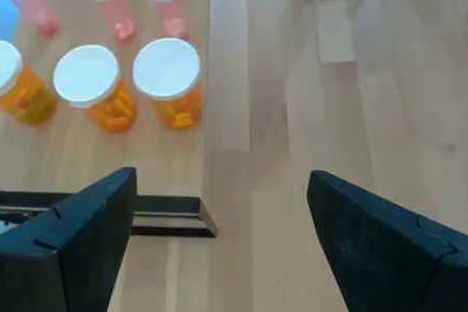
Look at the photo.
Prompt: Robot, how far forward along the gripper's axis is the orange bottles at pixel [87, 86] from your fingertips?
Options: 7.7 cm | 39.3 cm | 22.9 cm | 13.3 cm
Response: 13.3 cm

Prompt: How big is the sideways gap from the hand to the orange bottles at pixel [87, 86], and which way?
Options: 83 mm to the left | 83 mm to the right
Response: 83 mm to the left

